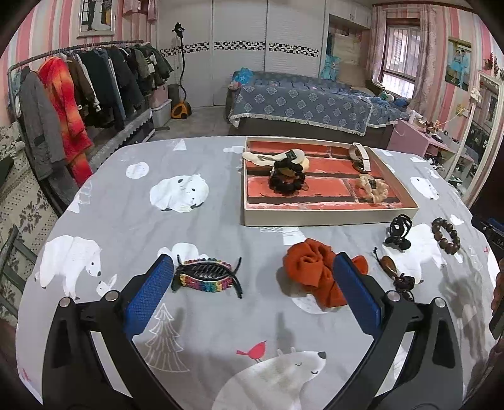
Width of the black scrunchie @ (277, 184) greater than 1 inch? Yes or no?
Yes
What distance is there between the black scrunchie @ (277, 184) and the multicoloured hair clip @ (207, 275) (inches)?
7.7 inches
